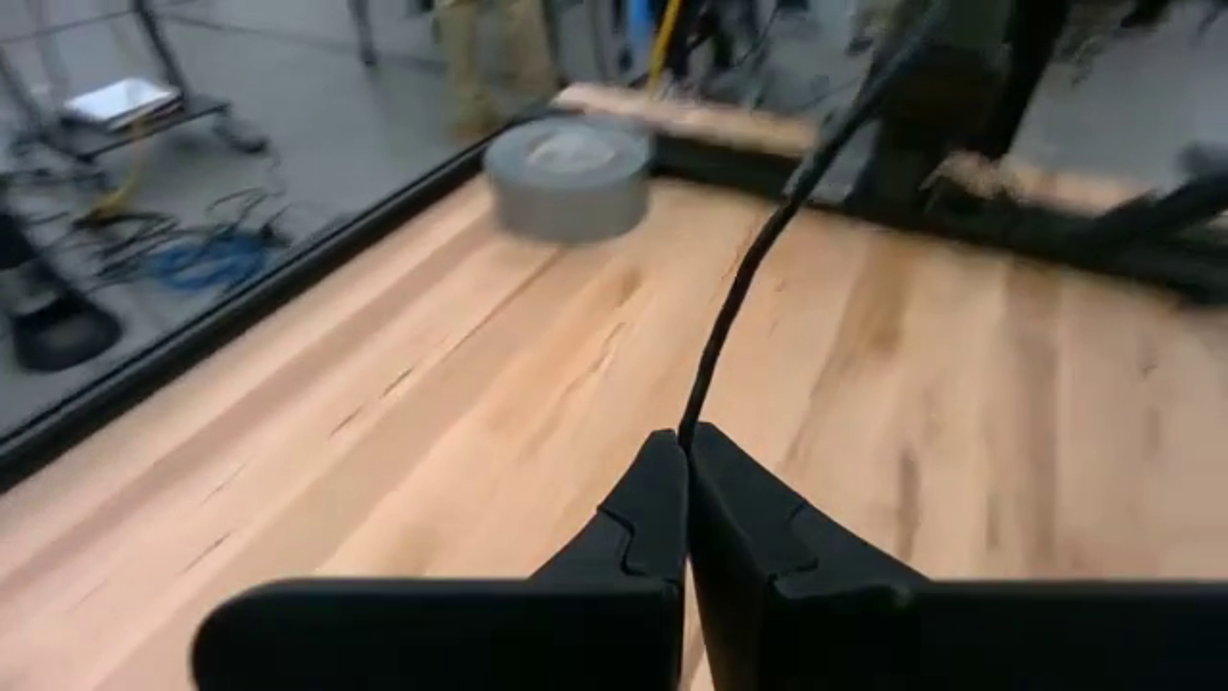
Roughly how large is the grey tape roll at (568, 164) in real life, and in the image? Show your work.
Physical span ≈ 12.5 cm
Opposite edges: (490, 180), (647, 180)
Span in pixels = 647 − 490 = 157 px
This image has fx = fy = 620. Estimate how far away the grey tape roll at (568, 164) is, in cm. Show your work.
Depth = focal length × physical span / span in pixels = 620 × 12.5 / 157 = 49.4 cm
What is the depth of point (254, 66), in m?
2.958
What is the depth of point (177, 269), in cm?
173.3
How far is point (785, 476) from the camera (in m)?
0.331
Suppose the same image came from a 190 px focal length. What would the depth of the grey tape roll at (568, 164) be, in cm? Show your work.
Depth = focal length × physical span / span in pixels = 190 × 12.5 / 157 = 15.1 cm
